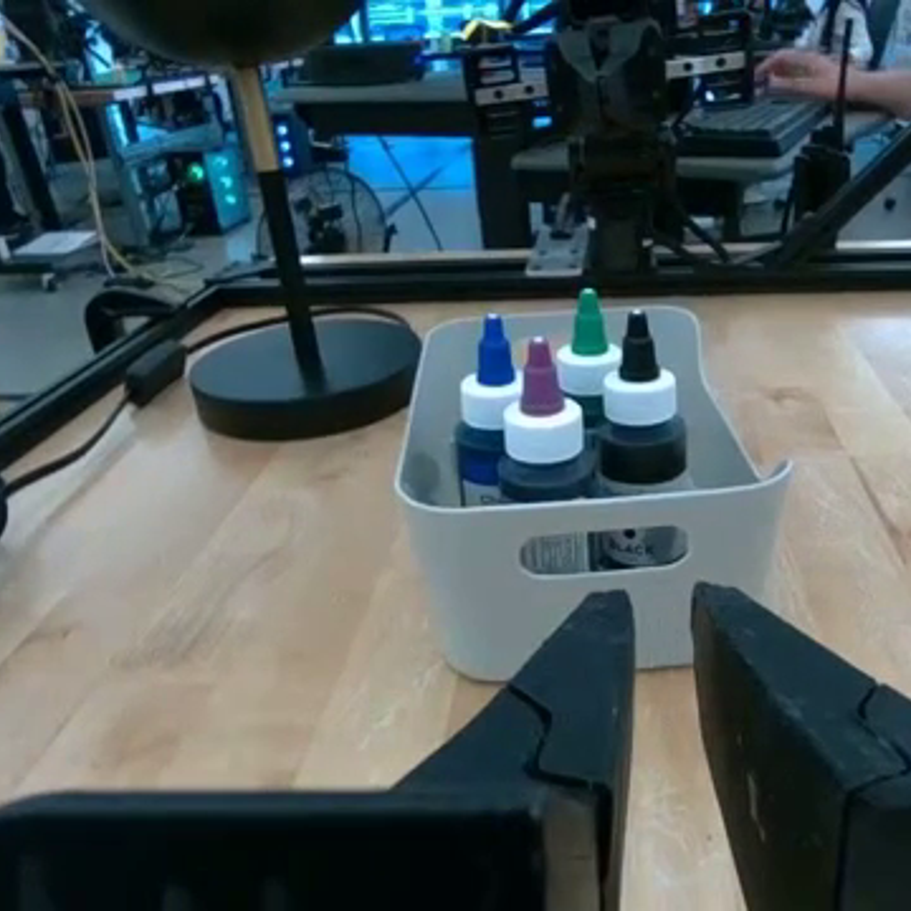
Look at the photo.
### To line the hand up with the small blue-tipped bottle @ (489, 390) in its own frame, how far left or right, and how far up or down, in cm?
left: 4.3 centimetres; down: 2.2 centimetres

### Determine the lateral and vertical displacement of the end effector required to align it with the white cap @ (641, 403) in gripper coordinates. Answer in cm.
right: 1.2 centimetres; down: 2.7 centimetres

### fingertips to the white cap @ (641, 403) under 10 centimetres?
nope

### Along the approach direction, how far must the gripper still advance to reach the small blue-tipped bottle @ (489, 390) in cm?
19.6 centimetres

